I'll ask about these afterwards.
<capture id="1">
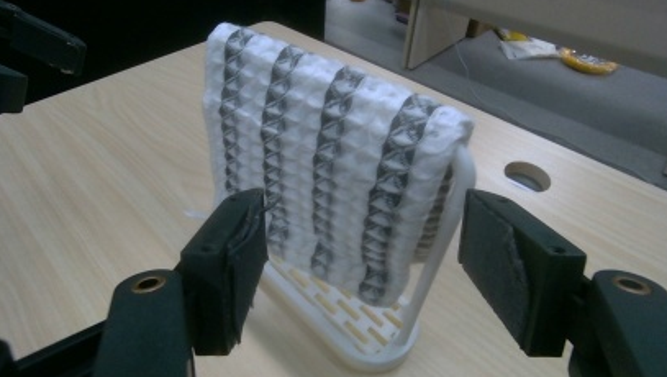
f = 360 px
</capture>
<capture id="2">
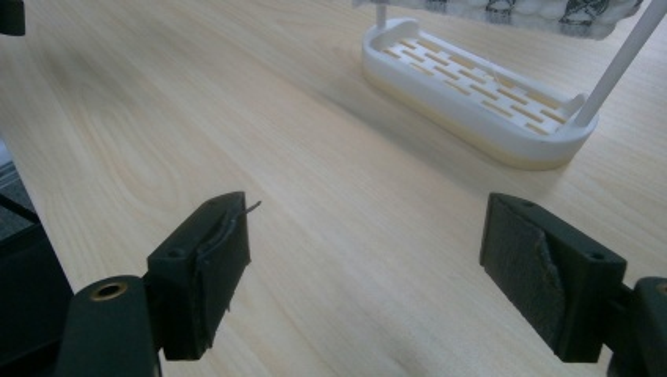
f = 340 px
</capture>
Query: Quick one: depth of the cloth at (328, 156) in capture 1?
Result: About 0.163 m from the camera.
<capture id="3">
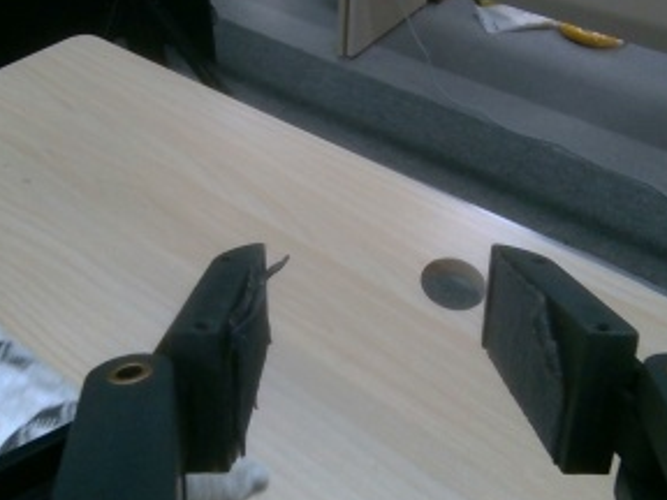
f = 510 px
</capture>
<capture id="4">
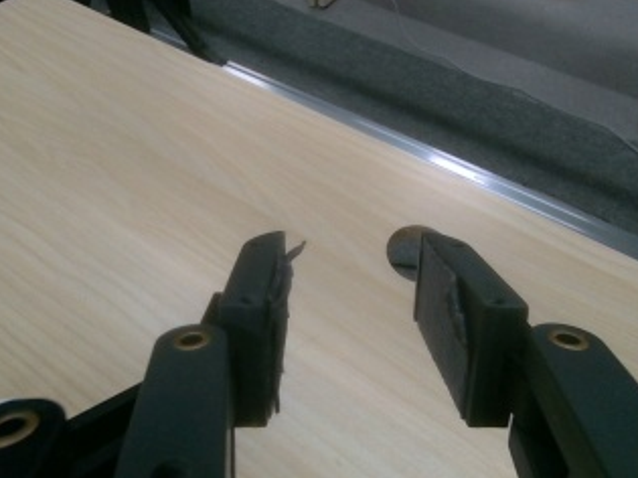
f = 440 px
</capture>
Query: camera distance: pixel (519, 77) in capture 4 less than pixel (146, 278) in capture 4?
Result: no
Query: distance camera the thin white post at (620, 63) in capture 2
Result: Looks like 0.161 m.
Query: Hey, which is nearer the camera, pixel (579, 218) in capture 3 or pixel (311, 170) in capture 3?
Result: Pixel (311, 170) in capture 3, by the look of it.
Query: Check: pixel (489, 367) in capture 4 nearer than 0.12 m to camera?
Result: yes
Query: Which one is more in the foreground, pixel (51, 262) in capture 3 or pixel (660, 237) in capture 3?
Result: It's pixel (51, 262) in capture 3.
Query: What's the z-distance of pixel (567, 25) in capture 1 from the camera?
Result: The camera is 1.319 m from pixel (567, 25) in capture 1.
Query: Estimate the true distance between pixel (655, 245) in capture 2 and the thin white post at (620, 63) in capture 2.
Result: My estimate is 0.093 m.
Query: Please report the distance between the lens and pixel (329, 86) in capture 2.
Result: The depth is 0.267 m.
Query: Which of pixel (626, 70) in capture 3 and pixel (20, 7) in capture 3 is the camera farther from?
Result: Pixel (626, 70) in capture 3 lies farther out.
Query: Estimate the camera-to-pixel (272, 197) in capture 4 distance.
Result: Depth: 0.351 m.
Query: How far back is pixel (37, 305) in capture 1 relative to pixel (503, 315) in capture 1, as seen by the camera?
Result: Roughly 0.203 m farther from the camera.
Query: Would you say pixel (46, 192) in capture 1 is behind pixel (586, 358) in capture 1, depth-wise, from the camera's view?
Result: yes
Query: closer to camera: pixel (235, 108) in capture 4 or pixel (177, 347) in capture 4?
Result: Pretty sure it's pixel (177, 347) in capture 4.
